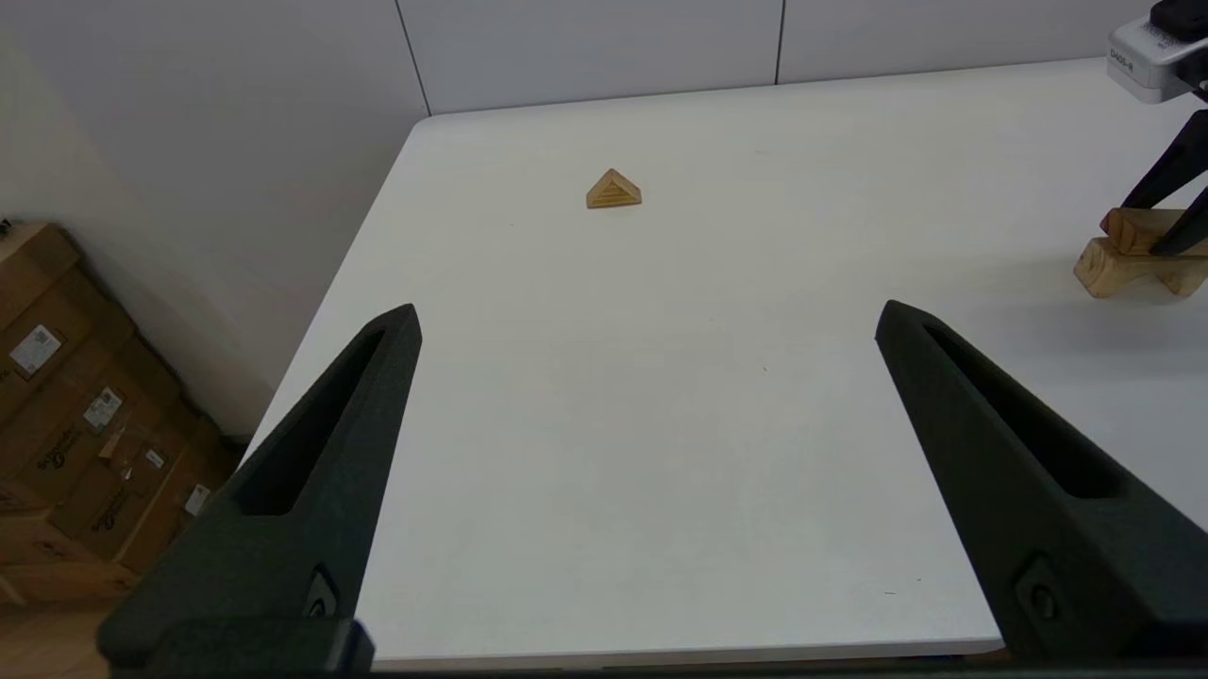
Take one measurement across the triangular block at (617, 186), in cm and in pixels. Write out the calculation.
Real size ≈ 3.9 cm
Edge pixels: (590, 189), (635, 185)
Size in pixels = √((635 - 590)² + (189 - 185)²) = 45 px
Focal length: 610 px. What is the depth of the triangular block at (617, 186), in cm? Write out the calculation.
Distance = focal length × real size / size in pixels = 610 × 3.9 / 45 = 52.9 cm
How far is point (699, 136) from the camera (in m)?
0.610
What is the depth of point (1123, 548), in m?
0.066
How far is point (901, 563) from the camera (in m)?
0.288
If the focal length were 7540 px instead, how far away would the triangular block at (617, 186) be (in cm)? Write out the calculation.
Distance = focal length × real size / size in pixels = 7540 × 3.9 / 45 = 653.5 cm
